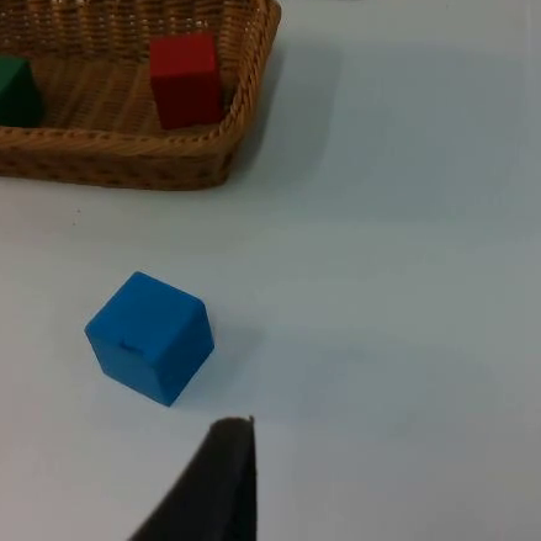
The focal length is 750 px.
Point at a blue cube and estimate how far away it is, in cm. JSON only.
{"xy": [149, 337], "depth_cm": 41.6}
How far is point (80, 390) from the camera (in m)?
0.453
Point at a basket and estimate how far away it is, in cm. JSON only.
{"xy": [84, 35], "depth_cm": 64.5}
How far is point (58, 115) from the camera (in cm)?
60.8
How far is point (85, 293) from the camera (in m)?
0.501
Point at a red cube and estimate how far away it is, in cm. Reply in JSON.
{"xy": [185, 73], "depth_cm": 54.8}
